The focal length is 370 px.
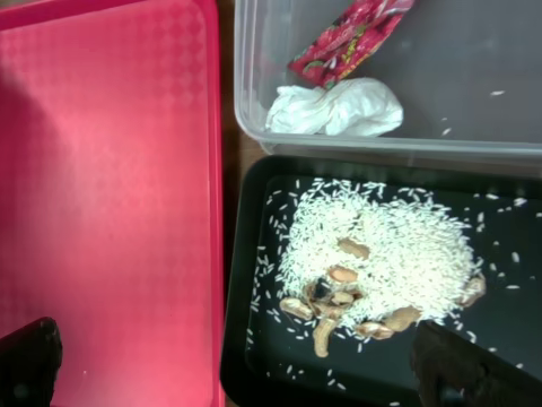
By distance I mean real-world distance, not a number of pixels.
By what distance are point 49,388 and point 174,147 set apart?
0.25 m

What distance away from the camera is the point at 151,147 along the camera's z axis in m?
0.32

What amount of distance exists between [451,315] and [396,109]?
0.15m

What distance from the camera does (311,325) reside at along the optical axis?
0.965 feet

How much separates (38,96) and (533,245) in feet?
1.44

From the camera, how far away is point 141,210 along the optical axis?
32.3 cm

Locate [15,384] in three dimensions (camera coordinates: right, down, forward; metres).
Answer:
(-0.054, 0.038, 0.072)

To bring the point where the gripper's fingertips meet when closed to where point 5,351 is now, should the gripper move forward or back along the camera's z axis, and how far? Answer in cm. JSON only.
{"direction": "back", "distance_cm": 2.6}

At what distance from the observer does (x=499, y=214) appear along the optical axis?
271 mm

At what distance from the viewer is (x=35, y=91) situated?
0.34 metres

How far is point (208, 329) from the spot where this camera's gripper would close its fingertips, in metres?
0.23

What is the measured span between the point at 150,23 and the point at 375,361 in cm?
34.0

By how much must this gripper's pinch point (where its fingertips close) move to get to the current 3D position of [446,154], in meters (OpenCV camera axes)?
(0.095, -0.059, 0.094)

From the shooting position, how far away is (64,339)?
0.34 meters

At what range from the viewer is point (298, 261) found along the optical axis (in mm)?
295

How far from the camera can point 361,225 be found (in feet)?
0.93

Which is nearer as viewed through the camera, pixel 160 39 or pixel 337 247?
pixel 337 247

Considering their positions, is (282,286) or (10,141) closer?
(282,286)

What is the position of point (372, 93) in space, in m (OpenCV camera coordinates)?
(0.065, -0.072, 0.245)

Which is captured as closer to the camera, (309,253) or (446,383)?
(446,383)

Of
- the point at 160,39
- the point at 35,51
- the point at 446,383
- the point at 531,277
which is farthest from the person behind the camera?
the point at 35,51

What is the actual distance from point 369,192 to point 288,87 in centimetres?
10.3

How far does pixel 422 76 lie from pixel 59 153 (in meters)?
0.33

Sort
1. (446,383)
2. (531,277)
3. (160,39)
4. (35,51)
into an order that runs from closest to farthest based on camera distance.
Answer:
(446,383), (531,277), (160,39), (35,51)

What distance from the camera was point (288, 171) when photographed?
0.956 feet

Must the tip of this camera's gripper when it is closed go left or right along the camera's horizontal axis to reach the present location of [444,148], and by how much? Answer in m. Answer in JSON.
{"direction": "right", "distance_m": 0.094}

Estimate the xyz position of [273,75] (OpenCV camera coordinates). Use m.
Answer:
(0.001, -0.090, 0.258)
